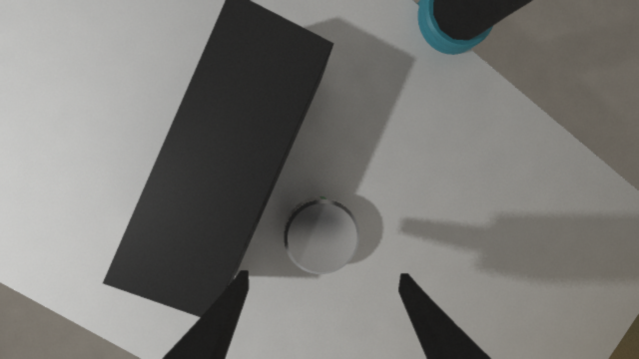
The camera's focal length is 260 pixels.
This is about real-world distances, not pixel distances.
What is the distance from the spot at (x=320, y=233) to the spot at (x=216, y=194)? 12.1 centimetres
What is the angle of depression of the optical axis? 83 deg
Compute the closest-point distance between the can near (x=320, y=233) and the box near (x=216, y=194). 2.9 centimetres
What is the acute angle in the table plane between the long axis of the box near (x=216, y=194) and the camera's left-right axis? 66 deg
